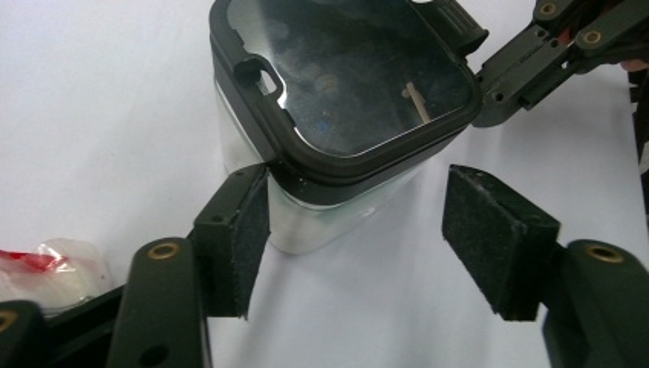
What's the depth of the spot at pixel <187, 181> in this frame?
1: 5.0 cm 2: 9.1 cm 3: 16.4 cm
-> 3
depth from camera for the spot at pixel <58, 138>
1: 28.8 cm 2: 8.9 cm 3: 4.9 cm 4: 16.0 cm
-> 4
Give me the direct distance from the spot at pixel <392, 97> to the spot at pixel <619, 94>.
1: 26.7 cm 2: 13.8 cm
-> 1
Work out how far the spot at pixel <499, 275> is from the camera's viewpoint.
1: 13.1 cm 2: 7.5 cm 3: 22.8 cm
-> 2
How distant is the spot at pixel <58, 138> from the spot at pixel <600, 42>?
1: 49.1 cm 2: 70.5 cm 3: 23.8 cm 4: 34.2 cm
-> 3
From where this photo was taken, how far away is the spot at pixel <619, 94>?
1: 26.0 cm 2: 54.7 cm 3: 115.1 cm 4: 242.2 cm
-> 1
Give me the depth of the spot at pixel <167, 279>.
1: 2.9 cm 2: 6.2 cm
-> 2
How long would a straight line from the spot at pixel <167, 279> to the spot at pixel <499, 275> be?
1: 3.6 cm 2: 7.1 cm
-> 2
